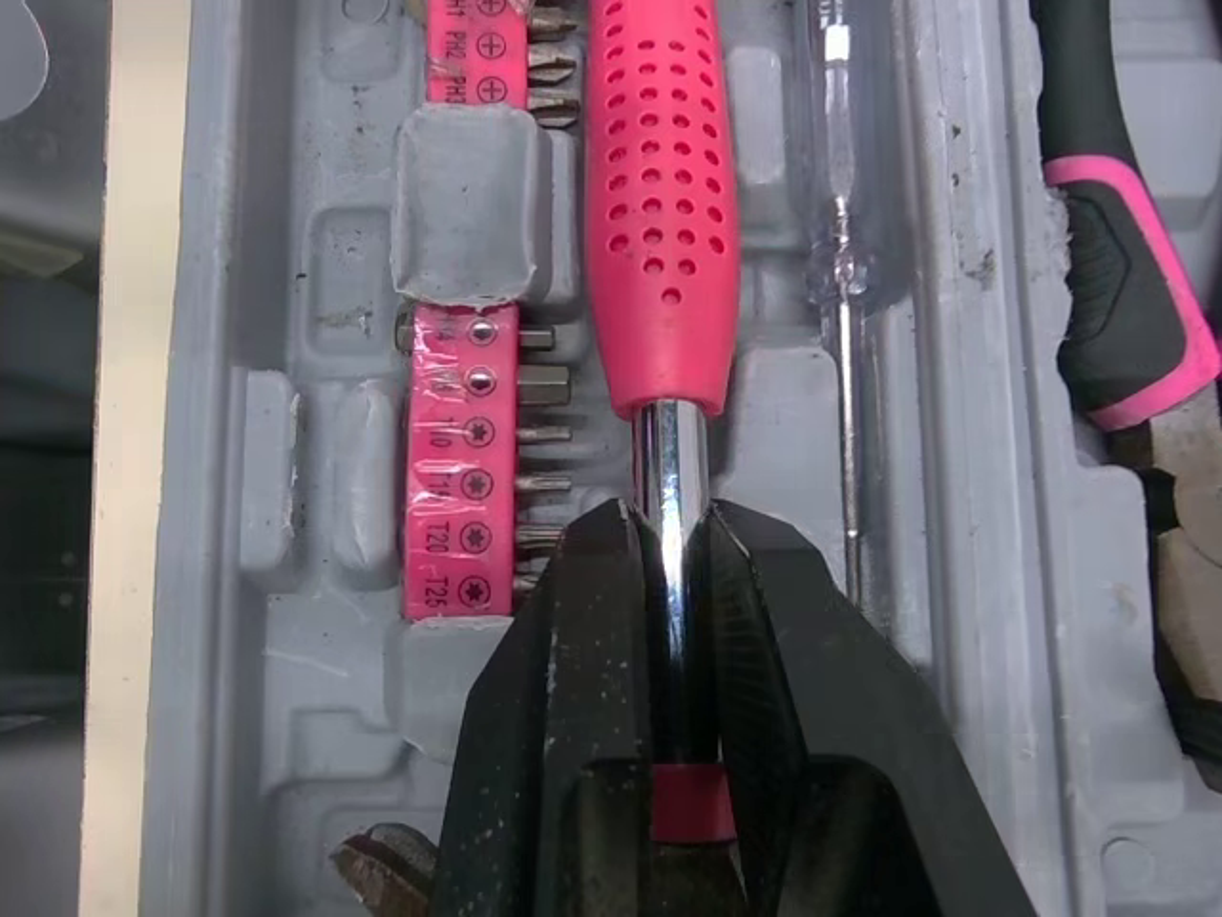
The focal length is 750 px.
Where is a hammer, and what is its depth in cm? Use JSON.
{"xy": [1127, 287], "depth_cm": 11.4}
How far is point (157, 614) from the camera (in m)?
0.10
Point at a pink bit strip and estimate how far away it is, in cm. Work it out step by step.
Position in the image: (468, 476)
Edge pixels: (456, 615), (464, 309)
Apparent size = √((464 - 456)² + (615 - 309)²) = 306 px
Actual size ≈ 4.5 cm
Depth = focal length × actual size / apparent size = 750 × 4.5 / 306 = 11.0 cm
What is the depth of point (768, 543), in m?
0.08
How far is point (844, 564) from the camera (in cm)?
11.1
